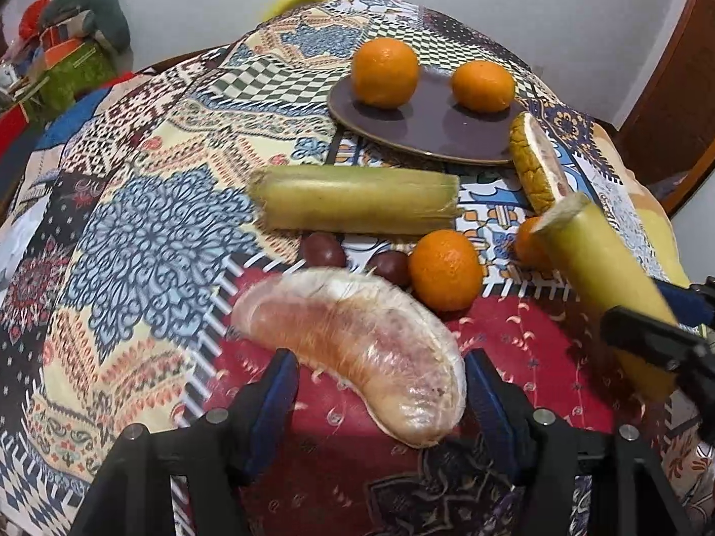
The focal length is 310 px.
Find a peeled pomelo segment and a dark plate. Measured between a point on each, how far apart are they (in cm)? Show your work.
Peeled pomelo segment: at (354, 327), depth ~ 11.9 cm
Dark plate: at (430, 125), depth ~ 24.0 cm
Offset in the image plane ~ 15.5 cm
Depth offset = 24.0 - 11.9 = 12.1 cm
Total distance = sqrt(offset in the image plane**2 + depth offset**2) = sqrt(15.5**2 + 12.1**2) = 19.7 cm
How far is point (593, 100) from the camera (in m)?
1.488
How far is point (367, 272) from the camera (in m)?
0.149
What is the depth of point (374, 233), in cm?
16.6
